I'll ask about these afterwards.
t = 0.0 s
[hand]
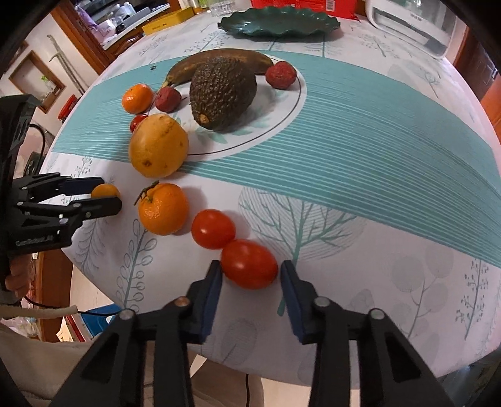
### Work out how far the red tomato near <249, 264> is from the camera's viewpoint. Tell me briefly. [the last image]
4.3 in or so.

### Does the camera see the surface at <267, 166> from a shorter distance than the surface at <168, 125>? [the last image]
Nope.

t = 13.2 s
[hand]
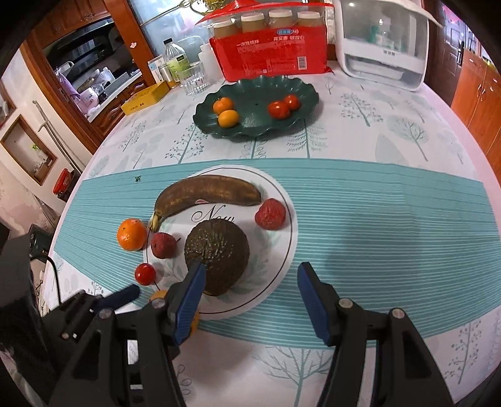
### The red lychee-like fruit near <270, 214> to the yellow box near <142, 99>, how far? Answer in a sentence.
That's roughly 25.2 in.

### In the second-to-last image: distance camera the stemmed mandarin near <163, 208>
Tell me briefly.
Looks like 4.8 in.

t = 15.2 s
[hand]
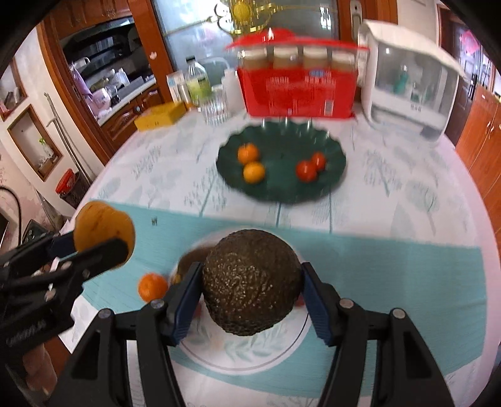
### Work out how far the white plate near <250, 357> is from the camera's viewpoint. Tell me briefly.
Looks like 7.2 in.

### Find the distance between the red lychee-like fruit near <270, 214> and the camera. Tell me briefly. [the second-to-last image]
Maybe 7.3 in.

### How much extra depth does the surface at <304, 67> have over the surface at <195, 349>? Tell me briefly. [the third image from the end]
By about 2.6 in.

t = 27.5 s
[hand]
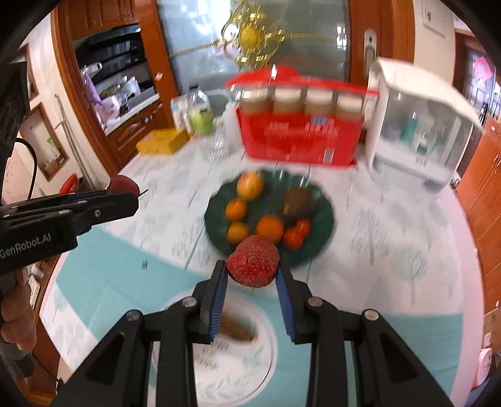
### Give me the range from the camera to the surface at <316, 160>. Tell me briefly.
17.4 in from the camera.

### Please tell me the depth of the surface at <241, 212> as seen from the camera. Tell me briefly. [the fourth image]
Estimated at 13.7 in.

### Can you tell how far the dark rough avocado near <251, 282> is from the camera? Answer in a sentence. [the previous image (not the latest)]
The dark rough avocado near <251, 282> sits about 3.5 in away.

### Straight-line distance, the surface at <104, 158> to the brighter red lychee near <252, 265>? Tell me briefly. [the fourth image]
~56.7 in

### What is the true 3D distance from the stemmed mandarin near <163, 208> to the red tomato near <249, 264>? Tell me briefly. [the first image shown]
About 2.7 in, straight-line.

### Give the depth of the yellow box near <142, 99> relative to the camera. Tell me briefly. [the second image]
Around 19.4 in.

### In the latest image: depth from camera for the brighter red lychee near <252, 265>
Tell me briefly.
Depth: 4.1 in.

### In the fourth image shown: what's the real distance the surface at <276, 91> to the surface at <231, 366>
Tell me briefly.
About 19.6 in.

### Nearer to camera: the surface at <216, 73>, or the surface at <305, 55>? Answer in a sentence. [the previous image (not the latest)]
That's the surface at <305, 55>.

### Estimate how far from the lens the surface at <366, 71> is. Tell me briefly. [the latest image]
Maybe 13.9 in.

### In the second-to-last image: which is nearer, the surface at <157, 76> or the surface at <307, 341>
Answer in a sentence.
That would be the surface at <307, 341>.

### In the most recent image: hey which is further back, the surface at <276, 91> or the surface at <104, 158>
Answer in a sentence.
The farther one is the surface at <104, 158>.

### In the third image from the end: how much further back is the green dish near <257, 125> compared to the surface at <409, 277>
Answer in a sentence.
The green dish near <257, 125> sits 6.0 in further back.

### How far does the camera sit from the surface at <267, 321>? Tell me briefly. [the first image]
About 4.7 in from the camera.

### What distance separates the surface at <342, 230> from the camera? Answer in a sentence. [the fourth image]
That's 13.1 in.

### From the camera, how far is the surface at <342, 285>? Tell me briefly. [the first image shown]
Somewhere near 4.6 in.

